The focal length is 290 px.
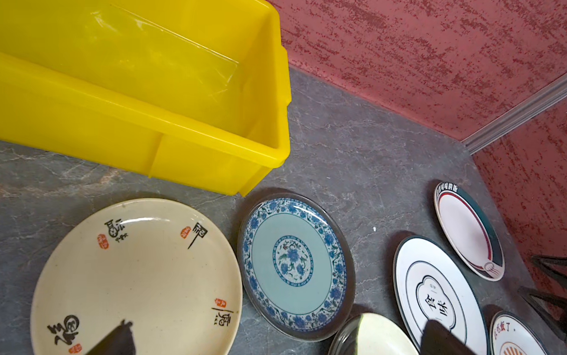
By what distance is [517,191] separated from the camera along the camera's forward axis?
0.747m

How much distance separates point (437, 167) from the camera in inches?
25.50

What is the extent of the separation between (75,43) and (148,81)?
80 millimetres

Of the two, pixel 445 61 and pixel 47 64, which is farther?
pixel 445 61

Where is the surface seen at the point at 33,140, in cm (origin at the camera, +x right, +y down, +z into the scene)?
(-20.3, -2.8, 23.2)

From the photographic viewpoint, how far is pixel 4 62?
171 mm

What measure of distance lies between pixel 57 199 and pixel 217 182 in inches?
5.27

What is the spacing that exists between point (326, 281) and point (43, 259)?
0.270 m

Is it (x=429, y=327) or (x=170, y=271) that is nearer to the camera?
(x=429, y=327)

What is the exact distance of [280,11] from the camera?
479 millimetres

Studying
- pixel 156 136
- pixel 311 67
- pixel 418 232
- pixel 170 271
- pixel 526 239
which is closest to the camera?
pixel 156 136

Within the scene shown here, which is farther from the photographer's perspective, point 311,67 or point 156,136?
point 311,67

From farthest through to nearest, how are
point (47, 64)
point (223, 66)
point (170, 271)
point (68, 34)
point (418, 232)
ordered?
1. point (418, 232)
2. point (223, 66)
3. point (68, 34)
4. point (47, 64)
5. point (170, 271)

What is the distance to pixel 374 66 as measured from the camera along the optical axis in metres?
0.596

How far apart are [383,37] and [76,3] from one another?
47.8 centimetres

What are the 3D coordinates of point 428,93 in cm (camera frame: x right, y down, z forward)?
(33.4, -18.0, 67.7)

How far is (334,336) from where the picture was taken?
0.321 meters

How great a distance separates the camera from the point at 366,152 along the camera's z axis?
527 mm

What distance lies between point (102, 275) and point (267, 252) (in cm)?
15.6

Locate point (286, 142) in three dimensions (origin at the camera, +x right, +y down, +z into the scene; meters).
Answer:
(0.002, -0.030, 0.273)

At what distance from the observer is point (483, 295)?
20.11 inches

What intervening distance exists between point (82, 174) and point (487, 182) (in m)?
0.919

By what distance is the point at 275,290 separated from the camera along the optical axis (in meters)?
0.307
